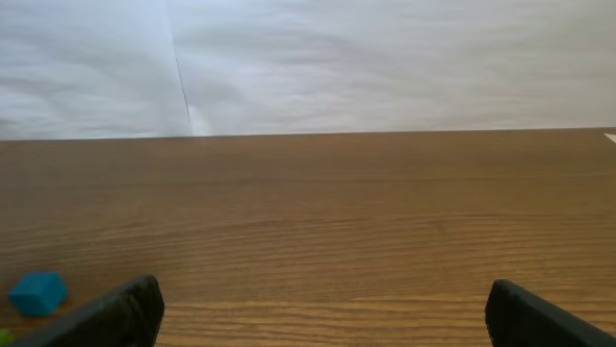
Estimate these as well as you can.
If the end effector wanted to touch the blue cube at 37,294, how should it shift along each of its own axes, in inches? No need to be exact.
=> 10 in left, then 6 in down, then 5 in forward
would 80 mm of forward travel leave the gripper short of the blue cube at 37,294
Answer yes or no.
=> Yes
